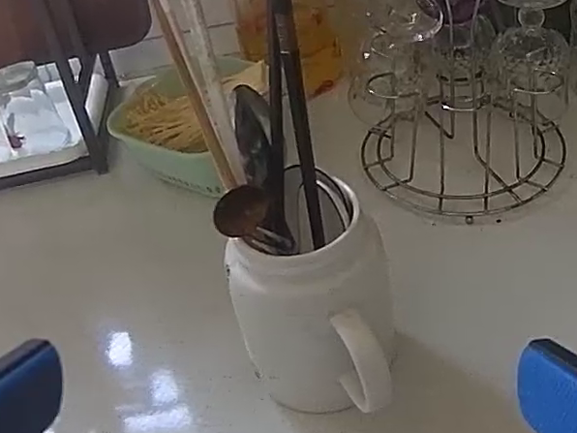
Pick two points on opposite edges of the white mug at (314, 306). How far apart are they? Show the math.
Actual size ~ 8.3 cm
Edges: (239, 324), (389, 289)
Apparent size = sqrt((389 - 239)**2 + (324 - 289)**2) = 154 px
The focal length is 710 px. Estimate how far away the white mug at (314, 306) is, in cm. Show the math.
Depth = focal length * actual size / apparent size = 710 * 8.3 / 154 = 38.3 cm
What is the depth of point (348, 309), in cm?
35.7
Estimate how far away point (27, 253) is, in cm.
57.3
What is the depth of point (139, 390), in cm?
44.4
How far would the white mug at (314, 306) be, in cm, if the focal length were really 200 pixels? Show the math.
Depth = focal length * actual size / apparent size = 200 * 8.3 / 154 = 10.8 cm
